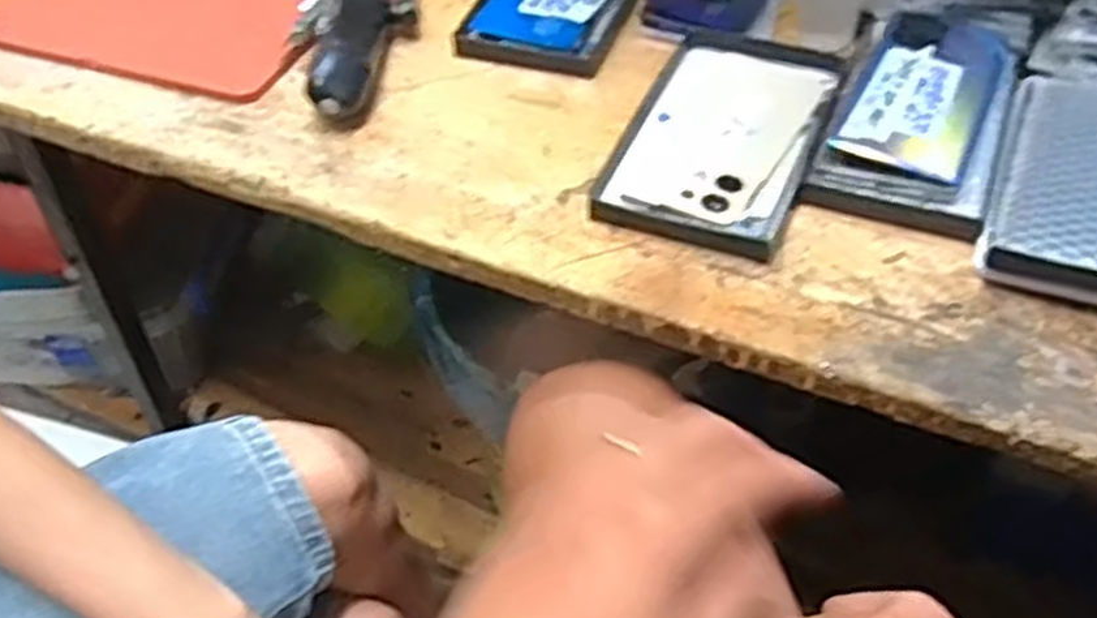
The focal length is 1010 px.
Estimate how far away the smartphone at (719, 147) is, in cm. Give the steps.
Edges: (756, 40), (677, 239)
Physical span across the view ≈ 12.9 cm
Apparent span = sqrt((756 - 677)^2 + (239 - 40)^2) = 214 px
Distance from the camera = focal length * physical span / apparent span = 1010 * 12.9 / 214 = 60.9 cm
